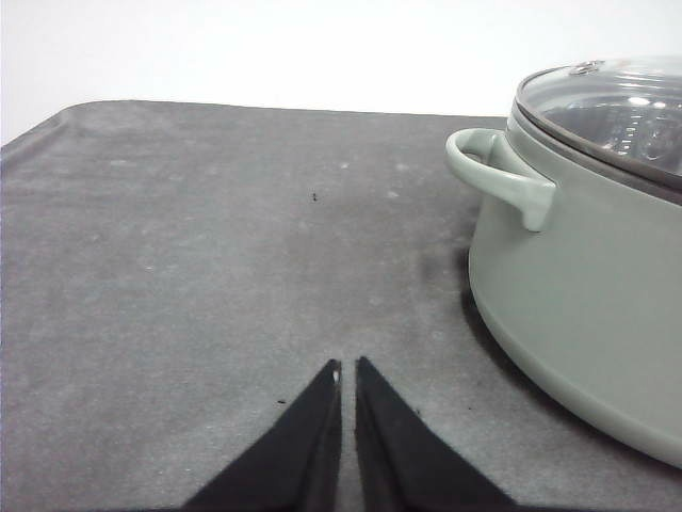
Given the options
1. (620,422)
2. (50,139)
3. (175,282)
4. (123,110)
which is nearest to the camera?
(620,422)

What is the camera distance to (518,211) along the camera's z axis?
236 millimetres

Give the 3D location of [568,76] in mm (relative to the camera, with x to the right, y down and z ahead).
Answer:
(139, -117, 317)

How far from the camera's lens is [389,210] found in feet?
1.50

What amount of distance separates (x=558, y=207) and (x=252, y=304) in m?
0.20

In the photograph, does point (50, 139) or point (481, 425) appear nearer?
point (481, 425)

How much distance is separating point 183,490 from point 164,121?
1.756ft

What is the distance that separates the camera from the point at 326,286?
0.35m

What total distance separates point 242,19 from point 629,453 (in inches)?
25.58

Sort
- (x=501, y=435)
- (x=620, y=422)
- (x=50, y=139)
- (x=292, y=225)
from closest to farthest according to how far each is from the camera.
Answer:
(x=620, y=422)
(x=501, y=435)
(x=292, y=225)
(x=50, y=139)

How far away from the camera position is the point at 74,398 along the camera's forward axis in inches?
10.10

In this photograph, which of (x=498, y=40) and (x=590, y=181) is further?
(x=498, y=40)

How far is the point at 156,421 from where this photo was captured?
246mm

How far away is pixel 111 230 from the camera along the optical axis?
40.0cm

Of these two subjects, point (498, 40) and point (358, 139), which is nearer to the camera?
point (358, 139)

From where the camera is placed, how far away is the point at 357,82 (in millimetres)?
702

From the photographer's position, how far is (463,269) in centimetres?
37.7

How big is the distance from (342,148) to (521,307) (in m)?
0.39

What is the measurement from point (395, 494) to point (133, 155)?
0.54 metres

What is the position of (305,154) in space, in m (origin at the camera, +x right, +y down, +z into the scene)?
(-0.058, -0.119, 0.567)

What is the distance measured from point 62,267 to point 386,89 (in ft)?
1.66

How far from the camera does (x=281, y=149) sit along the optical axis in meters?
0.57

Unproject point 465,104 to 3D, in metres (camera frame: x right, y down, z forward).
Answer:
(0.165, -0.226, 0.725)
